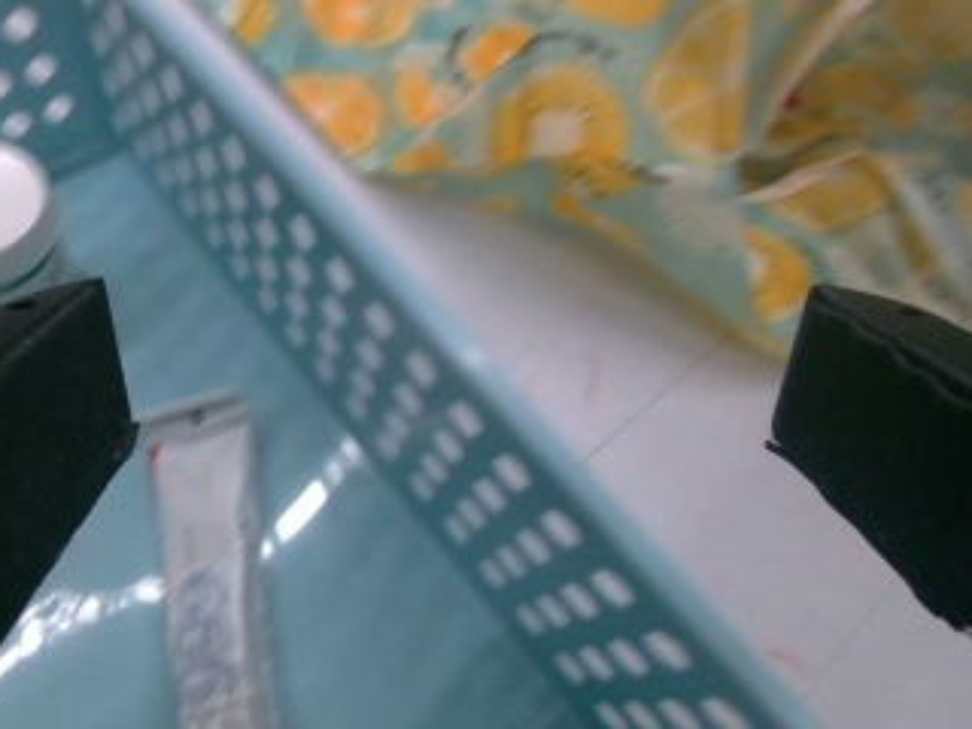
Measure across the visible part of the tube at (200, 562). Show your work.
Real size ~ 2.5 cm
Edges: (164, 566), (258, 558)
Apparent size = sqrt((258 - 164)**2 + (566 - 558)**2) = 94 px
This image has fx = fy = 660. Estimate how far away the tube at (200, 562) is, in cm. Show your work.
Depth = focal length * real size / apparent size = 660 * 2.5 / 94 = 17.6 cm
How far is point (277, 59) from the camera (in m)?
0.28
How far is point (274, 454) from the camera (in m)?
0.20
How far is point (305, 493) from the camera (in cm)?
19.8
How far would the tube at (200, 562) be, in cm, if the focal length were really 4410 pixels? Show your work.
Depth = focal length * real size / apparent size = 4410 * 2.5 / 94 = 117.3 cm
